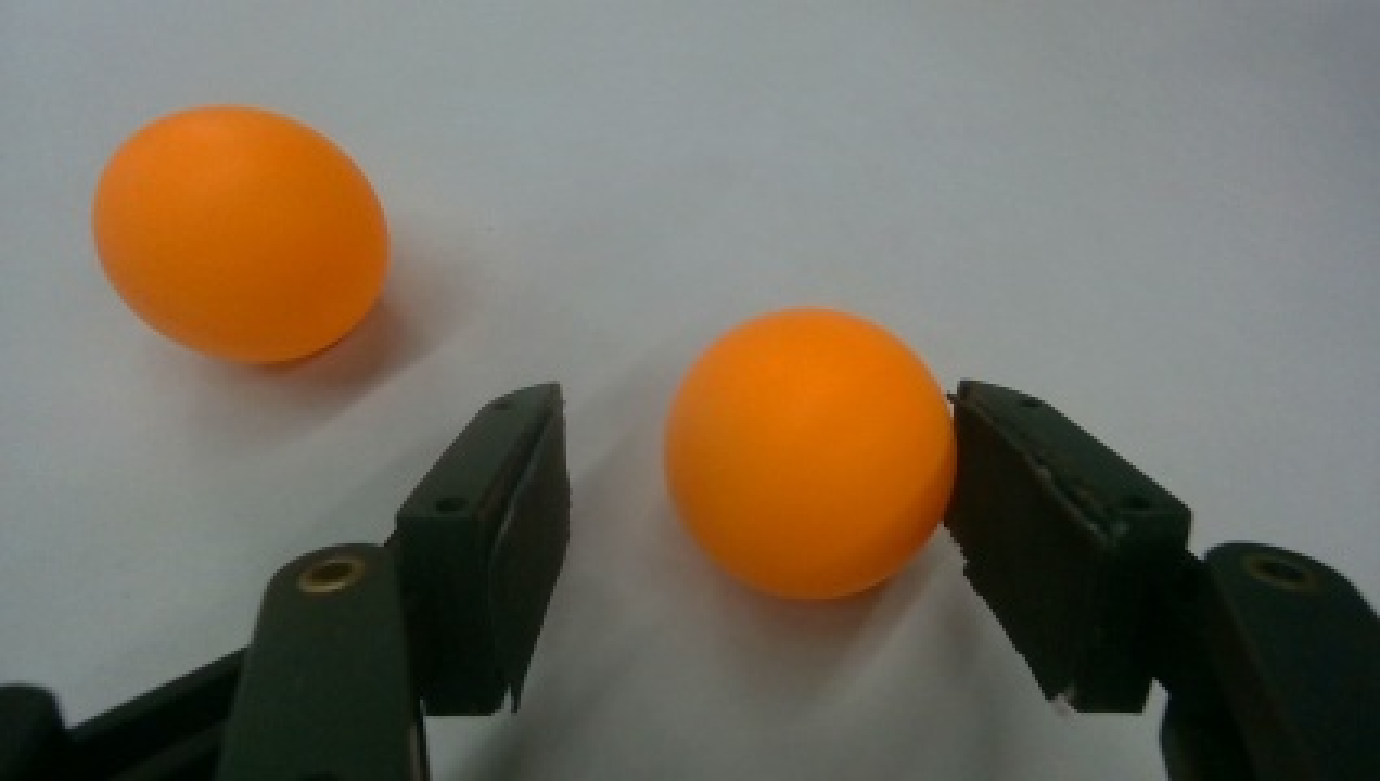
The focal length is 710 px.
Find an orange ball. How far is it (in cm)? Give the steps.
Location: (235, 213)
Edge pixels: (239, 109), (239, 359)
Size in pixels = 359 - 109 = 250 px
Real size ≈ 3.8 cm
Depth = focal length · real size / size in pixels = 710 · 3.8 / 250 = 10.8 cm
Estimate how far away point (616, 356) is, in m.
0.132
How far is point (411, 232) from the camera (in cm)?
14.4
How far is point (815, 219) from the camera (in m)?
0.157
